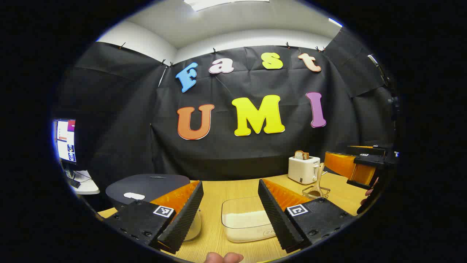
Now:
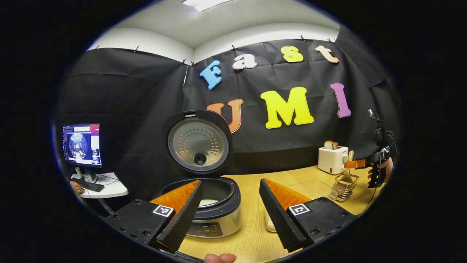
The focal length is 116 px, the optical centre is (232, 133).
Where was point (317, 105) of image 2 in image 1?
[290, 114]
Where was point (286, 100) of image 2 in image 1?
[257, 108]
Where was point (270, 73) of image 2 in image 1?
[245, 79]
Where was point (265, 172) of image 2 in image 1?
[233, 179]
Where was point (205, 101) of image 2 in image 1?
[177, 104]
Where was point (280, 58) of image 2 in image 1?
[259, 65]
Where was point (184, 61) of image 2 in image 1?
[163, 61]
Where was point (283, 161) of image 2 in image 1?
[251, 169]
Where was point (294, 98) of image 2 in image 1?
[266, 106]
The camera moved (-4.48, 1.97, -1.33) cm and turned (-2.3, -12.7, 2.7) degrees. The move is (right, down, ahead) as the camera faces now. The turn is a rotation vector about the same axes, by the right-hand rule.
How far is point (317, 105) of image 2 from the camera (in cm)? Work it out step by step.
Match in image 1: (290, 114)
Lens distortion: too large to triangulate
Depth by eye ≈ 59.1 cm
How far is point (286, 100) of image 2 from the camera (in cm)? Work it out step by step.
Match in image 1: (257, 108)
Lens distortion: too large to triangulate
Depth by eye ≈ 68.6 cm
